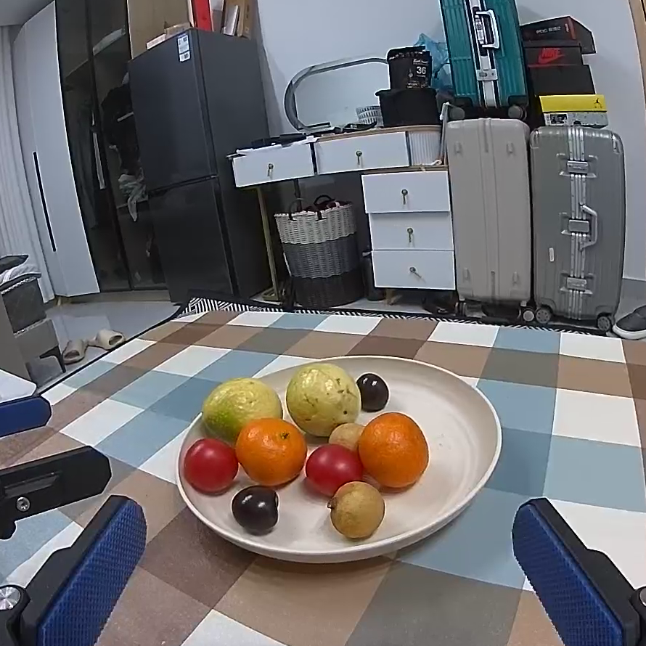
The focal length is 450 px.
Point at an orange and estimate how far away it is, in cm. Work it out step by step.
Location: (395, 450)
Edges: (377, 416), (411, 485)
Size in pixels = √((411 − 377)² + (485 − 416)²) = 77 px
True size ≈ 4.5 cm
Distance from the camera = focal length × true size ÷ size in pixels = 450 × 4.5 ÷ 77 = 26.3 cm
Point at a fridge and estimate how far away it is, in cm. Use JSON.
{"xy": [197, 90], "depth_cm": 171.8}
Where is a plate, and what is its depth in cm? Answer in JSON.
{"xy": [459, 424], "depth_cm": 30.3}
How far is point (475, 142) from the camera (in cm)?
145.0
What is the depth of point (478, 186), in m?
1.532
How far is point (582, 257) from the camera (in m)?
1.429
